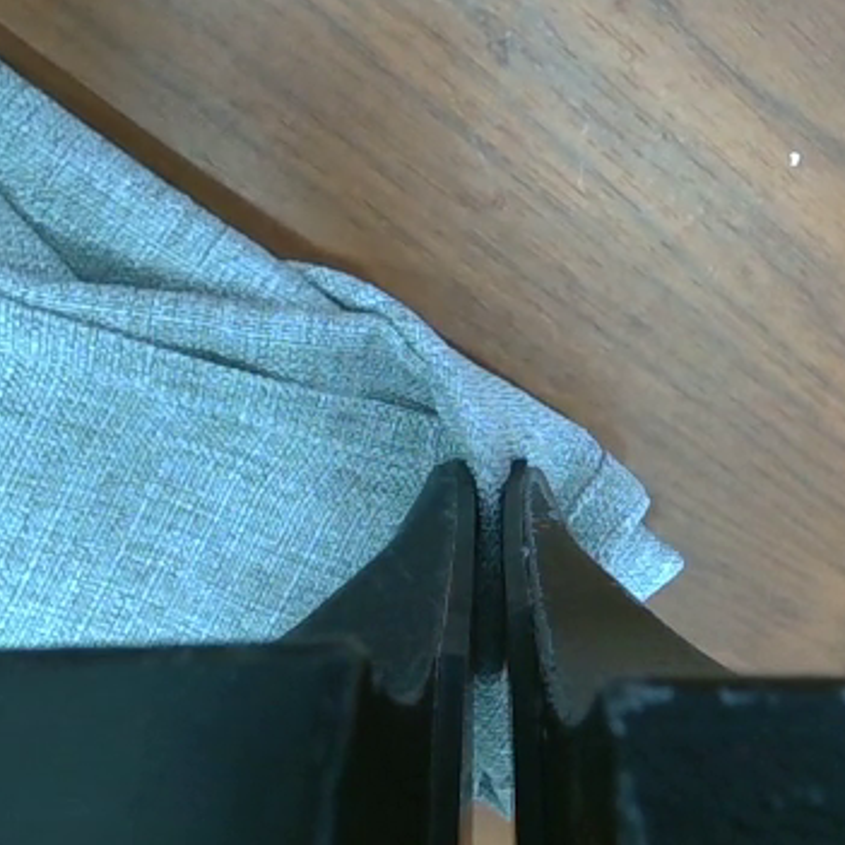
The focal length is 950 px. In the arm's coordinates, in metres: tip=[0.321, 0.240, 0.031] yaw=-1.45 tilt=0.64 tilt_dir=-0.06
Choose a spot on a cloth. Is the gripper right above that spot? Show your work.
Cloth: at (30, 405)
Where the gripper would land: (479, 449)
Gap right in the picture ≈ -0.068 m
Gap up in the picture ≈ 0.016 m
Picture right, in the arm's axes = (cos(yaw), sin(yaw)) = (cos(-1.45), sin(-1.45)) = (0.121, -0.993)
Picture up, in the arm's axes = (-sin(yaw), cos(yaw)) = (0.993, 0.121)
Move = gap right · picture right + gap up · picture up = -0.068 · (0.121, -0.993) + 0.016 · (0.993, 0.121) = (0.008, 0.069) m
New position = tip + move = (0.321, 0.240) + (0.008, 0.069) = (0.329, 0.309) m
Length of the move = √(0.008² + 0.069²) = 0.069 m
Lined up (within 0.02 m)? 0.069 ≥ 0.02, so no
